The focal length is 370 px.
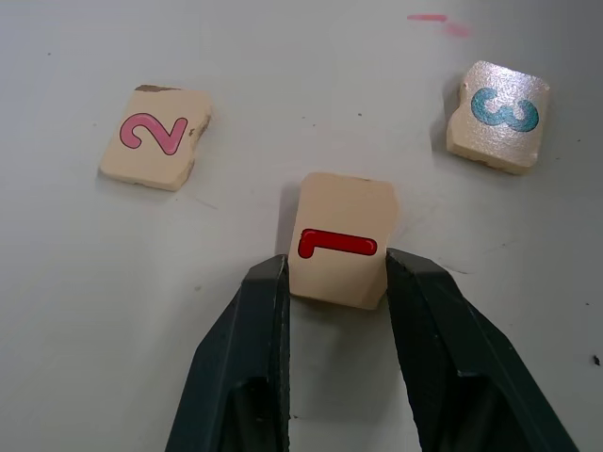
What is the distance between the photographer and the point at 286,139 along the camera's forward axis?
0.386 ft

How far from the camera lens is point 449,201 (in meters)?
0.109

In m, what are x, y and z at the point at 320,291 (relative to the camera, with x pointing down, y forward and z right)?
(0.017, 0.095, 0.005)

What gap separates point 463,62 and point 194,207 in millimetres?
103

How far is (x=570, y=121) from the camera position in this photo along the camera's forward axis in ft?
0.385

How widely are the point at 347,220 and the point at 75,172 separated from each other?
3.35 inches

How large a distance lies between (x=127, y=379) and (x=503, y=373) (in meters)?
0.085

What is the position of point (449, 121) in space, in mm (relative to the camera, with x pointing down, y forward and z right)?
(-33, 115, 46)

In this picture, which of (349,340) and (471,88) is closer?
(349,340)

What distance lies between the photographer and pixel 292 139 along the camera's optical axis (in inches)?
4.63

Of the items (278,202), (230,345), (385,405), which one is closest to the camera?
(230,345)

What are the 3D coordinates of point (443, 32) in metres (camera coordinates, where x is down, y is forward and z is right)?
(-0.069, 0.132, 0.051)

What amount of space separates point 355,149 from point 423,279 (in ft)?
0.174

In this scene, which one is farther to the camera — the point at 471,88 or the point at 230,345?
the point at 471,88

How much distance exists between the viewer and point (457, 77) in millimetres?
124

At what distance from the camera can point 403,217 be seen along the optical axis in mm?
107

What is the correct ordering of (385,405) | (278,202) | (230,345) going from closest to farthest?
(230,345)
(385,405)
(278,202)

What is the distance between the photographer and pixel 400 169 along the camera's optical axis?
11.3 cm

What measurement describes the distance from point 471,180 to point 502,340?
0.060 metres

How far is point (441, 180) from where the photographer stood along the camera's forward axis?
0.111 m

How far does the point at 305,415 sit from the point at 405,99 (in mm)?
99

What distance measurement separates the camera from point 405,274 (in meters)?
0.082
